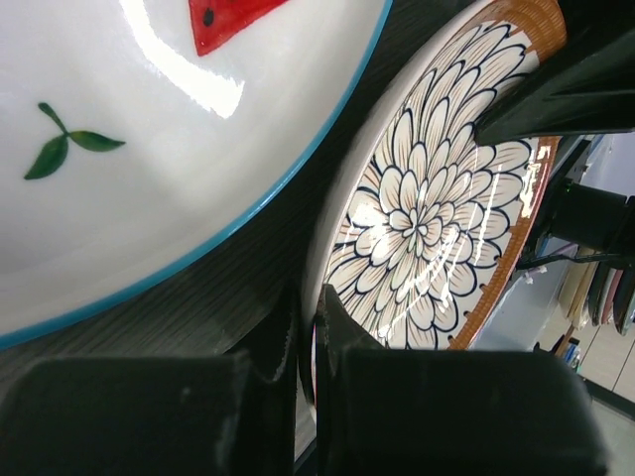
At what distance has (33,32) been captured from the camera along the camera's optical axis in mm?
73

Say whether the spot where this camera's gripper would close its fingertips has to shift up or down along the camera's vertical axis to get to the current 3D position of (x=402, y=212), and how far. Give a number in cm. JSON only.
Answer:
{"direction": "up", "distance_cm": 3.1}

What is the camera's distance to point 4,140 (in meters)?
0.075

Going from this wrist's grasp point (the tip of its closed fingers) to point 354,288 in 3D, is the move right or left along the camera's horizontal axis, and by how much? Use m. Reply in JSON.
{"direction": "right", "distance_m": 0.020}

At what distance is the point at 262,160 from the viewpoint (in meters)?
0.102

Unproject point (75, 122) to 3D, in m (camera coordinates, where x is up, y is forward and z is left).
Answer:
(0.025, 0.083, 0.052)

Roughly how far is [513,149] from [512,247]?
6.4cm

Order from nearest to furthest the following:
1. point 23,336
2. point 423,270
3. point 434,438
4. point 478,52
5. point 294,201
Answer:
point 434,438
point 23,336
point 294,201
point 478,52
point 423,270

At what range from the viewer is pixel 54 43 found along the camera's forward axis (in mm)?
75

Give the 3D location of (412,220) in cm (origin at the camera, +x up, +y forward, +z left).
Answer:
(1.0, 19.3, -4.6)

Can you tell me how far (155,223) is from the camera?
0.093 metres

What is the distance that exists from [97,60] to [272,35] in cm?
4.2

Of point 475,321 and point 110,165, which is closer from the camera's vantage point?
point 110,165

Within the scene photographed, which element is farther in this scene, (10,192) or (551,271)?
(551,271)

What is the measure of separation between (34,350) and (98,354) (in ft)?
0.053

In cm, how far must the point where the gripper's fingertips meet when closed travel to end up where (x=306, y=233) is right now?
2.1

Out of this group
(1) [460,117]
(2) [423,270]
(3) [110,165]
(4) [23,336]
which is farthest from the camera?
(2) [423,270]

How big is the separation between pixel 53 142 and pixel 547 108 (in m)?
0.206

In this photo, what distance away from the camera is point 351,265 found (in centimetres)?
16.9

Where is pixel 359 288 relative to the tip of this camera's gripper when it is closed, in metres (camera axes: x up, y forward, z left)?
(-0.004, 0.032, -0.022)

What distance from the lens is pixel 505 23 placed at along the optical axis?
0.163 meters

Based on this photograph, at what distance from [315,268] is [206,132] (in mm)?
47

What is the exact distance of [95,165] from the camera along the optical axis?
89mm

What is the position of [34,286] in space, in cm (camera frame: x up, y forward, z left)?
(-1.1, 8.8, 6.5)

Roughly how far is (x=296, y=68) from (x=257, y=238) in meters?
0.056

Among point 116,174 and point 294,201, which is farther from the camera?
point 294,201

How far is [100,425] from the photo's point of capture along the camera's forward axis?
0.030 metres
